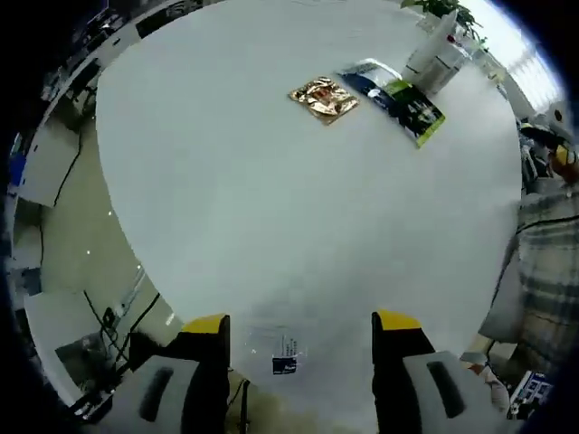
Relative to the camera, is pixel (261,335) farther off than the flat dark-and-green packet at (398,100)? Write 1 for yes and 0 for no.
0
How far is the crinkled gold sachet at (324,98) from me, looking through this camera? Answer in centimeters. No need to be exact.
Somewhere near 18 centimeters.
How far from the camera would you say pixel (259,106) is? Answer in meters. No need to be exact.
Estimated at 0.18 meters.
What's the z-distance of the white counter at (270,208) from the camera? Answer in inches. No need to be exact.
I'd say 6 inches.
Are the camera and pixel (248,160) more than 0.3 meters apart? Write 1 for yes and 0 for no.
0
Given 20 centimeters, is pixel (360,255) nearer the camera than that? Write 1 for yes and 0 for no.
1
